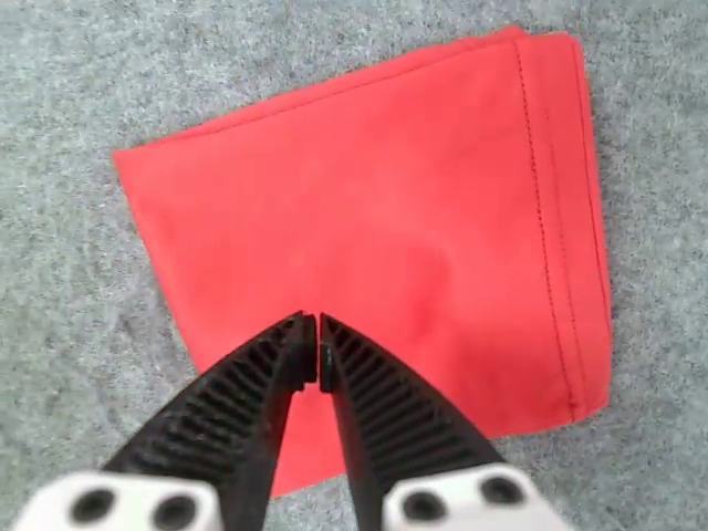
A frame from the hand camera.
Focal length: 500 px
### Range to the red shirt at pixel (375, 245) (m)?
0.19

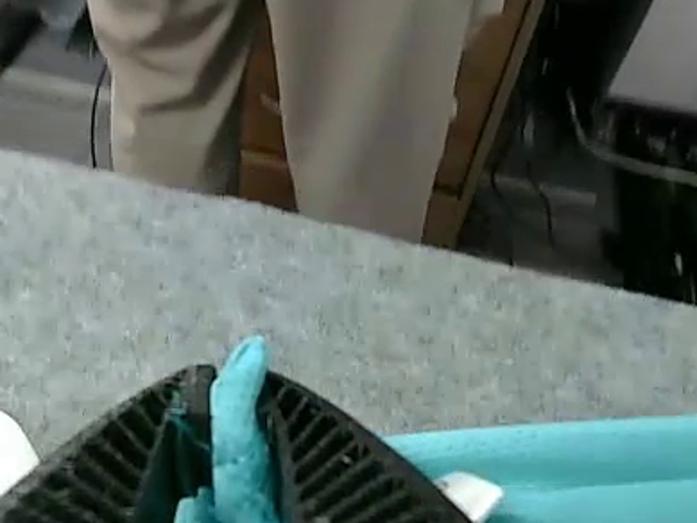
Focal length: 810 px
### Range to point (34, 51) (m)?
1.40

